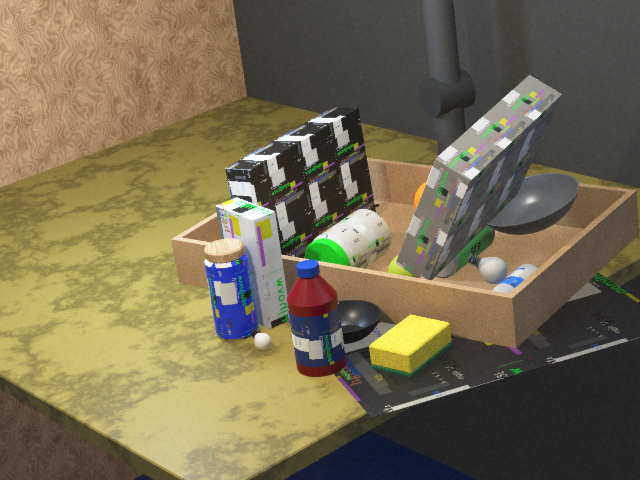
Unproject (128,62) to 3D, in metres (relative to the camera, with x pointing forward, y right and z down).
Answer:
(2.966, -0.390, -0.361)

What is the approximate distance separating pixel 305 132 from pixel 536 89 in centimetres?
38.7

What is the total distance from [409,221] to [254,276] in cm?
40.8

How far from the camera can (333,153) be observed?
2.324 m

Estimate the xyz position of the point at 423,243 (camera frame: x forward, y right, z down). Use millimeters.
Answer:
(2028, 144, 5)

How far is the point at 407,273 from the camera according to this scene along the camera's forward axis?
6.927 ft

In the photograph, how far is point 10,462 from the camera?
9.803ft

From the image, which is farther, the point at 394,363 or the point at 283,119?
the point at 283,119

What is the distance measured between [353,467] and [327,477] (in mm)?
64

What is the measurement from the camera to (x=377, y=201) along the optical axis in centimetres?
250.7

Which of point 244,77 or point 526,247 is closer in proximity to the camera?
point 526,247

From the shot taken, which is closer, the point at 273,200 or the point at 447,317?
the point at 447,317

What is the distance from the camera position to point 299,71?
3015 millimetres

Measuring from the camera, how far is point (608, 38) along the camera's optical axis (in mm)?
2365

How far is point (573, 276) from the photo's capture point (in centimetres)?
207.7

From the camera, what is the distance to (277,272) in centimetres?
208.9

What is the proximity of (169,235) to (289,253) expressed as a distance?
1.054ft
